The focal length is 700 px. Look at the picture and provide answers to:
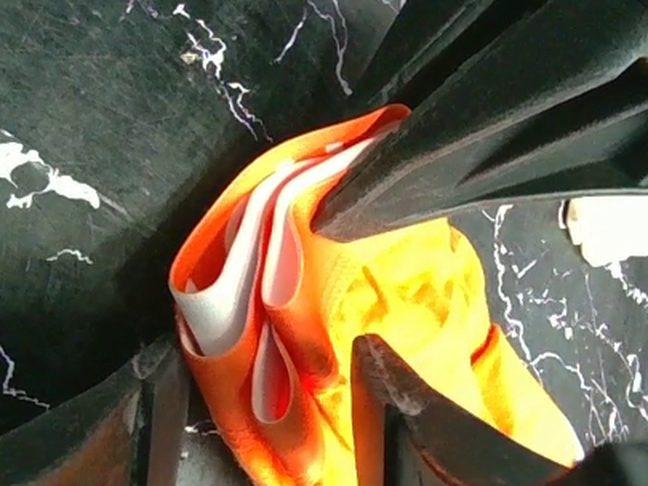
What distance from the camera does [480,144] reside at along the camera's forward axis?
0.509 ft

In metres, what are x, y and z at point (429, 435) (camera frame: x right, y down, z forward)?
(0.013, 0.024, 0.086)

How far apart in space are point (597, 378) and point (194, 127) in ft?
1.02

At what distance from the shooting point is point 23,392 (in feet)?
0.41

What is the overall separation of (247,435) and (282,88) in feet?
0.27

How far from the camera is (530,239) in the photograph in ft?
0.97

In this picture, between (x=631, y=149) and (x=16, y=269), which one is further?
(x=631, y=149)

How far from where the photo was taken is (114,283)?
13.9 cm

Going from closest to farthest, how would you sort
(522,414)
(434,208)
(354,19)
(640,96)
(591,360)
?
(640,96), (434,208), (354,19), (522,414), (591,360)

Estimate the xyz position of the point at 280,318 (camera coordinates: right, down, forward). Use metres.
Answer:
(-0.009, 0.016, 0.146)

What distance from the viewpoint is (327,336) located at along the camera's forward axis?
0.15 m

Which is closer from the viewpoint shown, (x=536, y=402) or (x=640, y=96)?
(x=640, y=96)

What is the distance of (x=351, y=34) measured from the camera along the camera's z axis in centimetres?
19.0

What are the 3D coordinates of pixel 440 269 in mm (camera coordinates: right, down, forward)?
(32, 7, 192)

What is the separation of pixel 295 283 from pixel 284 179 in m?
0.02

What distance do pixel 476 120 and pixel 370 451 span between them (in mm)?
72

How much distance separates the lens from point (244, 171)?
0.483 feet

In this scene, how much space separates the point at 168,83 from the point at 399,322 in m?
0.08

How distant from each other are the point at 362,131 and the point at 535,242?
16.4 centimetres

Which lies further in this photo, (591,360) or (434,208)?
(591,360)

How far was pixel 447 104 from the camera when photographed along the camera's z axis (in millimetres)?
147

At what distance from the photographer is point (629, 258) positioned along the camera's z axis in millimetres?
405

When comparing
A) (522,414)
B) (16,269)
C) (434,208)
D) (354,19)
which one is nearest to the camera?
(16,269)
